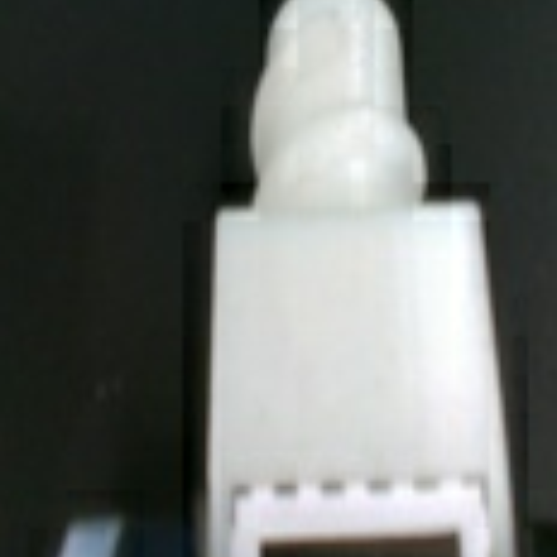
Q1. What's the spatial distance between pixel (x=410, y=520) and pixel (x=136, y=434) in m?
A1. About 0.053 m.

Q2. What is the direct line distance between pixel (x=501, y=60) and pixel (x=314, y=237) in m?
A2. 0.065 m or so.

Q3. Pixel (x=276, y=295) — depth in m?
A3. Maybe 0.075 m.

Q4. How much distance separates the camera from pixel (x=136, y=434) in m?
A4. I'd estimate 0.110 m.

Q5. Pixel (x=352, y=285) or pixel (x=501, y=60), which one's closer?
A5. Pretty sure it's pixel (x=352, y=285).

